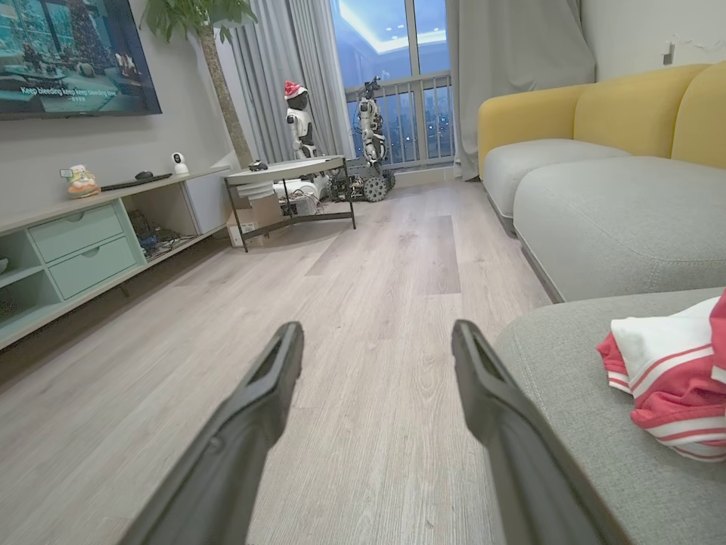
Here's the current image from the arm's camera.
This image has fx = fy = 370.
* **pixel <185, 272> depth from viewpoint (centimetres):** 222
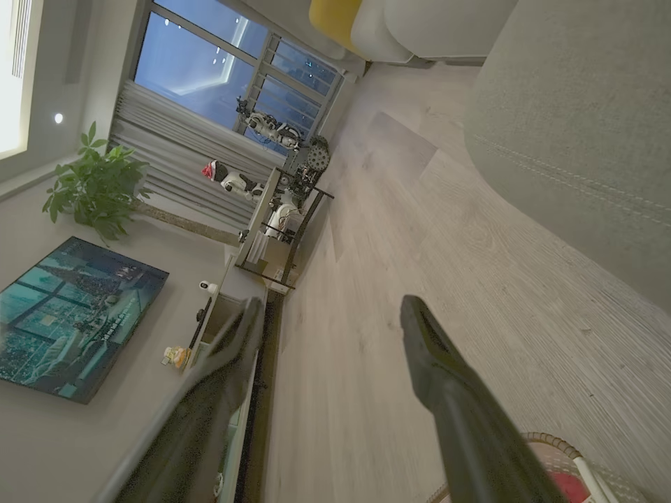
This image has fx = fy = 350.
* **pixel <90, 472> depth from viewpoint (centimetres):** 147
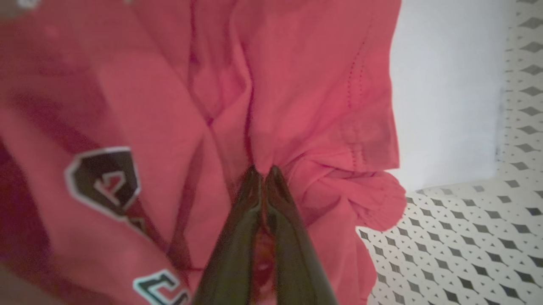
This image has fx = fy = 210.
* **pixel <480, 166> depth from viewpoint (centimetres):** 15
